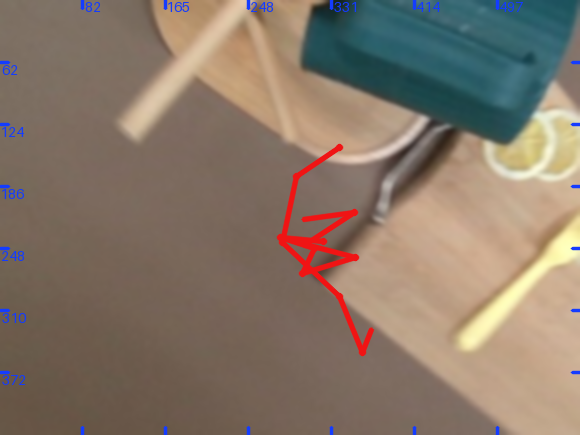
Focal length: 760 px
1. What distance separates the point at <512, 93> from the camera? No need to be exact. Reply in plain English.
The depth is 28 cm.
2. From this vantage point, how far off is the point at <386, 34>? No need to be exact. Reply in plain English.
Looks like 27 cm.
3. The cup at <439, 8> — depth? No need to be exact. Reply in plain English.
It's roughly 27 cm from the lens.
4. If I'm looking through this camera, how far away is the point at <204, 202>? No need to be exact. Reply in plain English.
Close to 57 cm.
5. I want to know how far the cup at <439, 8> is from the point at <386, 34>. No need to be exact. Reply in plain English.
That's roughly 2 cm.
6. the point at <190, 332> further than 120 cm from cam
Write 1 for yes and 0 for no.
0
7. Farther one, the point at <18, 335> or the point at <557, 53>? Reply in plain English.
The point at <18, 335> is the farther one.
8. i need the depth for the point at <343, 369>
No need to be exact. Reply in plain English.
64 cm, roughly.
